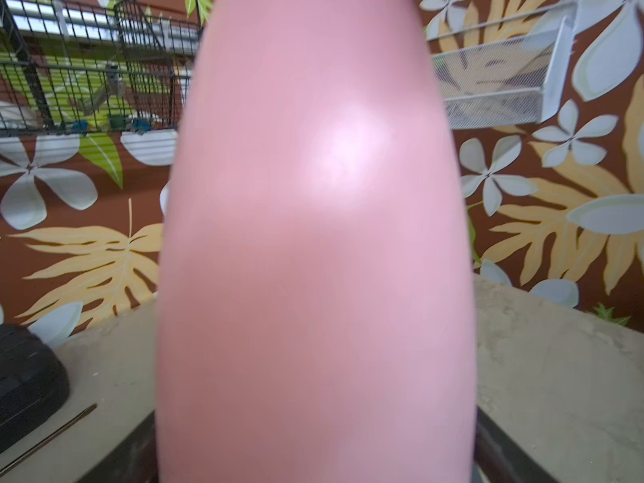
Of point 449,48 and point 120,23, which one is farther from the camera?
Answer: point 449,48
What's the z-distance of point 538,381 from the camera (centimeters)?
Answer: 34.5 centimeters
Based on this photo, what's the distance between point 449,48 and point 538,381 (centimeters)?
Answer: 54.1 centimeters
Along the viewing direction, how far away is point 467,41 (centimeters)?
Answer: 49.6 centimeters
Compare the depth of point 584,387 and point 569,286; which is closer to the camera?
Answer: point 584,387
How far is point 570,130 from where the picture was taken (centimeters)?
Answer: 44.5 centimeters
